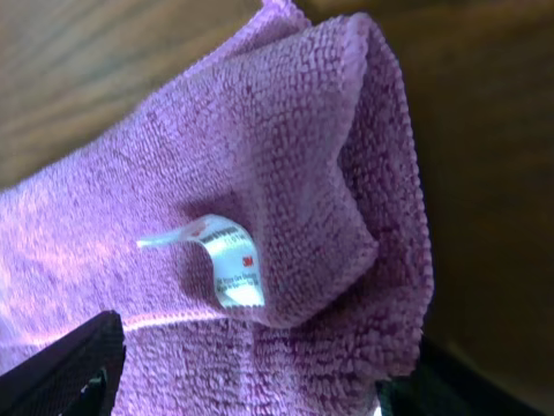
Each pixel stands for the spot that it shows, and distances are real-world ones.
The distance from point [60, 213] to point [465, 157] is 14.6 centimeters.
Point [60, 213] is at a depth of 14.9 centimeters.
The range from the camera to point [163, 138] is 11.5 centimeters.
